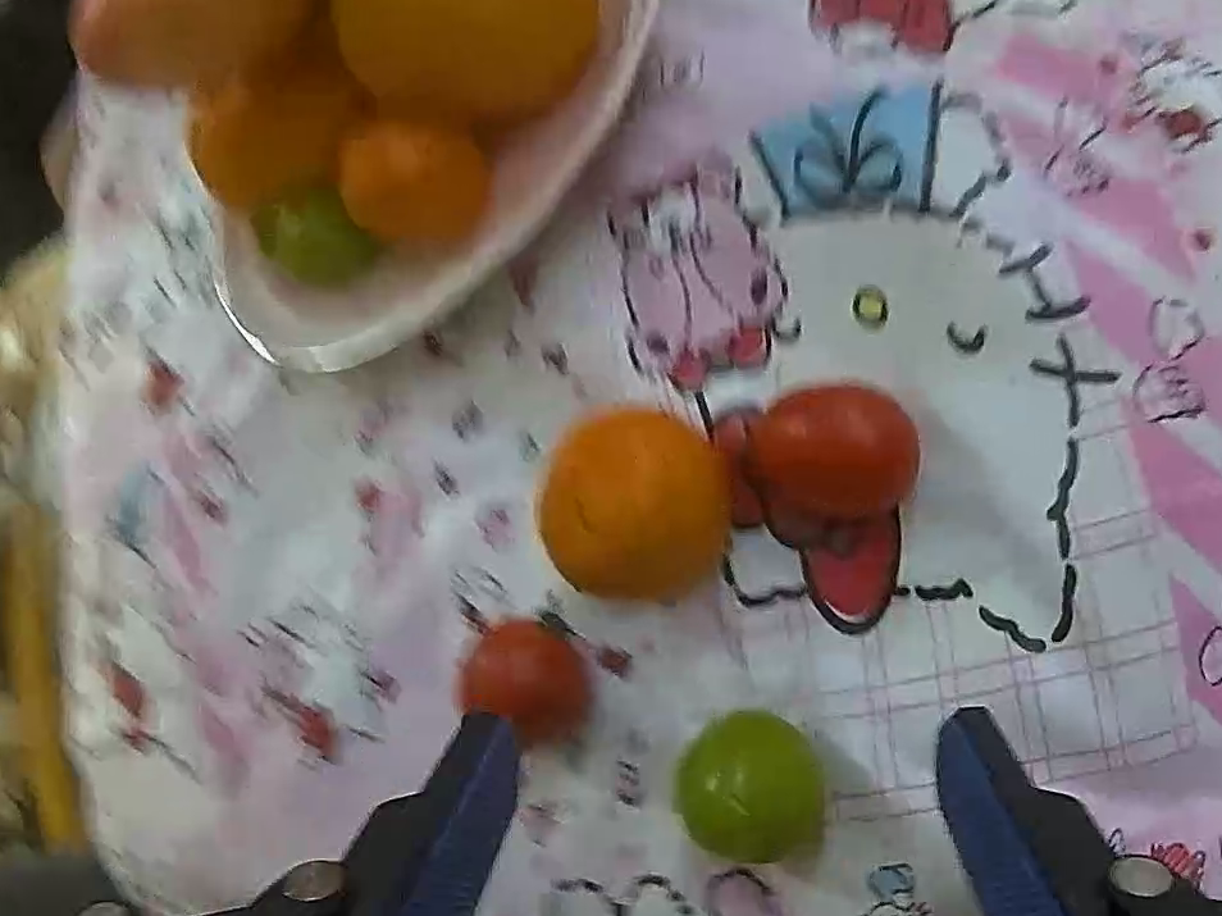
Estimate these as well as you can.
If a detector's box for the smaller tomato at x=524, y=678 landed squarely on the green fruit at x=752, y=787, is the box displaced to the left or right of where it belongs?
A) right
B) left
A)
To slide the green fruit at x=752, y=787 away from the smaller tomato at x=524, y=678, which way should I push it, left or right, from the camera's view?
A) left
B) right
B)
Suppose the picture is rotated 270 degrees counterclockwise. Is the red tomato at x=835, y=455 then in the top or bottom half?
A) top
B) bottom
B)
